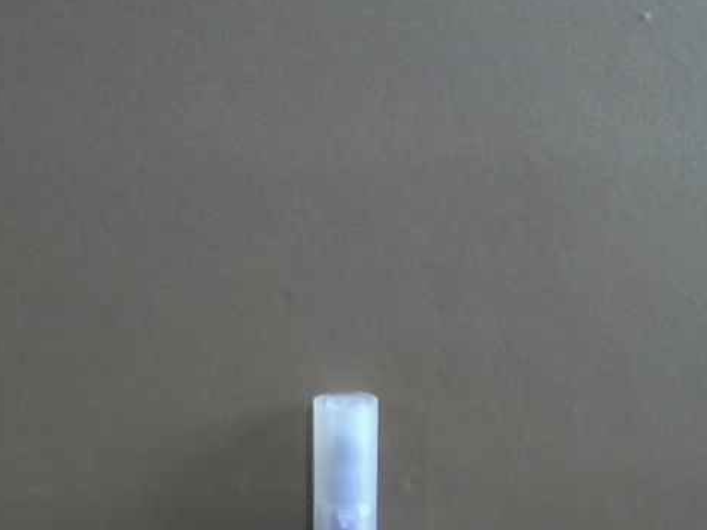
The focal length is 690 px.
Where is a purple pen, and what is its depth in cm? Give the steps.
Position in the image: (345, 417)
Edge pixels: (313, 527), (376, 527)
Span in pixels = 376 - 313 = 63 px
True span ≈ 1.5 cm
Distance from the camera = focal length * true span / span in pixels = 690 * 1.5 / 63 = 16.4 cm
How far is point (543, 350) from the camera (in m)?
0.175
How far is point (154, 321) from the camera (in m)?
0.166
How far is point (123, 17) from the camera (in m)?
0.157
